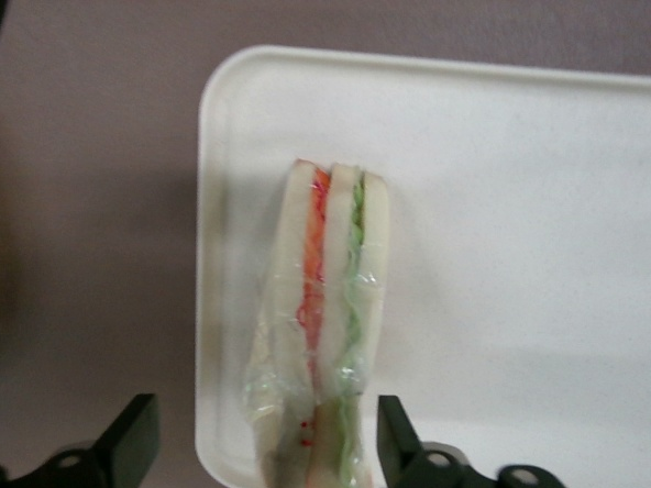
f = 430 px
In the pointing direction, the distance still to close between the jaws and the tray seen at (515, 359) is seven centimetres.
To reach the tray seen at (515, 359), the hand has to go right.
